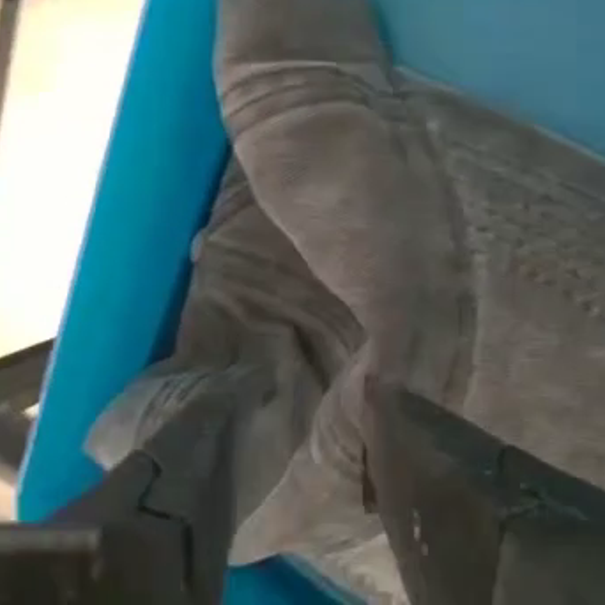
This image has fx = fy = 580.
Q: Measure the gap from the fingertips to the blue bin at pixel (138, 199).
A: 7.5 cm
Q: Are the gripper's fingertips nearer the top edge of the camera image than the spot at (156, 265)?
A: no
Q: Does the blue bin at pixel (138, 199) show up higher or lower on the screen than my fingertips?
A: higher
